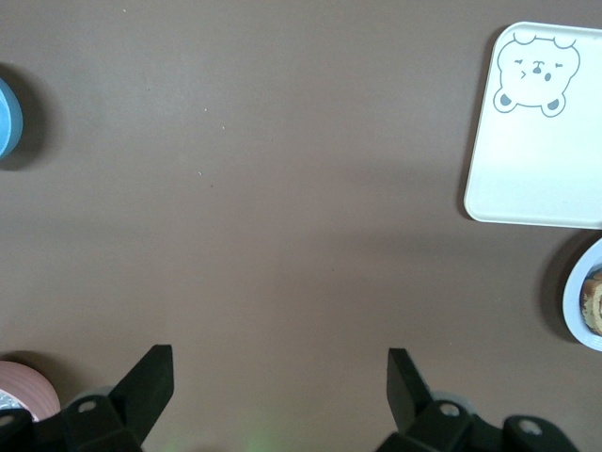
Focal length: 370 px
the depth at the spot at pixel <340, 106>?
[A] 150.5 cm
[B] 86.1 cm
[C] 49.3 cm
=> C
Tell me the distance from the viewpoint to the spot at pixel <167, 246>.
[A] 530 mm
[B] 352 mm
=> A
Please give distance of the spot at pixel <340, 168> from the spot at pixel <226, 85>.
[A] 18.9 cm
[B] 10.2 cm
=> A
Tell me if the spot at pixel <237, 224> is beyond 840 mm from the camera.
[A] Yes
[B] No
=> B
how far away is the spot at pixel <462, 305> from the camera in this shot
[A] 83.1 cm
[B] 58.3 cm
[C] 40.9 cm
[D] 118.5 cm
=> B
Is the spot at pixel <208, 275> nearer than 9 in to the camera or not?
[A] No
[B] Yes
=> A
